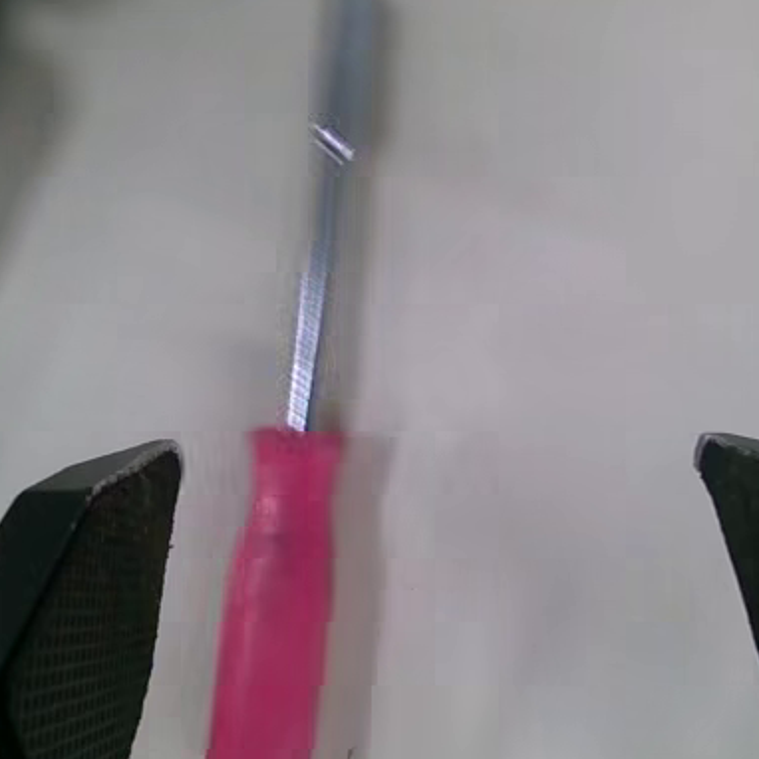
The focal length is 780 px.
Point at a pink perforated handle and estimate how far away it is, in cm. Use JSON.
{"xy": [277, 612], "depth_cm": 15.0}
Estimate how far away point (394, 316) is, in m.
0.15
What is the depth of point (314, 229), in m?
0.15
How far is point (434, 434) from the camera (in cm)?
15.5
